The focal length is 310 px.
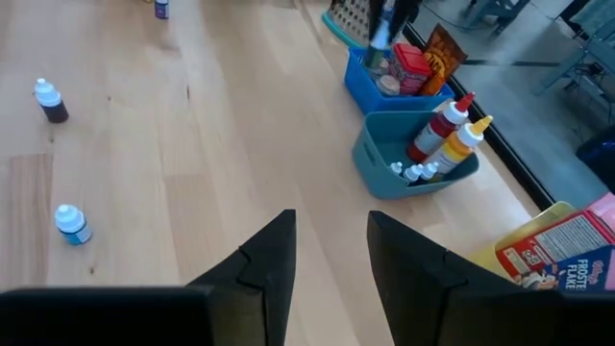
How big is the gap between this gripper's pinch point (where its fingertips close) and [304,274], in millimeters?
218

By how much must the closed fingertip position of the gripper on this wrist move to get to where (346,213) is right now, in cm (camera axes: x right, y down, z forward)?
(3.6, 3.1, 25.8)

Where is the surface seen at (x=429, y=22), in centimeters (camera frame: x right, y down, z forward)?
(118.0, -143.3, 298.9)

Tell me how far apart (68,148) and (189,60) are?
19.7 centimetres

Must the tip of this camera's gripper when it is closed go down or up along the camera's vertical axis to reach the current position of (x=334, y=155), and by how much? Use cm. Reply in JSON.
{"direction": "up", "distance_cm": 4.0}

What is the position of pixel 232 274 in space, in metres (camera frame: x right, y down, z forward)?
(-0.015, 0.021, 0.062)

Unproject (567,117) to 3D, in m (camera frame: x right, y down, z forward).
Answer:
(2.288, -0.469, 2.711)

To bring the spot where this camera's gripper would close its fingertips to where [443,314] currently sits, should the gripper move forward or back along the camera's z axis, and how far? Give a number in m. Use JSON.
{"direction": "back", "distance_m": 0.049}

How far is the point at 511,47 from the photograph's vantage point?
3.260 meters

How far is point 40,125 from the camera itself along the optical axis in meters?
0.313

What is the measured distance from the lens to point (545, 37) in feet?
12.394

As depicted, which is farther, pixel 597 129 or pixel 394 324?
pixel 597 129

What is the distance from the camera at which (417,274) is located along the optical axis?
2.73 inches

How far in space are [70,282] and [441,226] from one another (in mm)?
395

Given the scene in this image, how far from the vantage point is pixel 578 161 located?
91.92 inches

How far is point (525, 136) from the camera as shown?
7.566 feet

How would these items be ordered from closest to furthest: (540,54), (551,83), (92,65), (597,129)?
(92,65)
(597,129)
(551,83)
(540,54)

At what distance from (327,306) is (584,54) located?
134.36 inches

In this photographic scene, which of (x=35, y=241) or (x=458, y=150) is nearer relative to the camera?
(x=35, y=241)

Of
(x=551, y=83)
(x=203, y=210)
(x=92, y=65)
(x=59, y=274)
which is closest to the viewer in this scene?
(x=59, y=274)

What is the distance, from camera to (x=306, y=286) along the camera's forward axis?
0.303 metres

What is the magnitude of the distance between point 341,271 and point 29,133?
1.119ft

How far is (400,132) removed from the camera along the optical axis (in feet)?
1.457

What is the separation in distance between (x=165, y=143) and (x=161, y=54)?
156mm

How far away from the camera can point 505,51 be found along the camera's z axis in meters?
3.146

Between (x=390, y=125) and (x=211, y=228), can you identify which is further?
(x=390, y=125)

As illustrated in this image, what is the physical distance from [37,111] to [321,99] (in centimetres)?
34.1
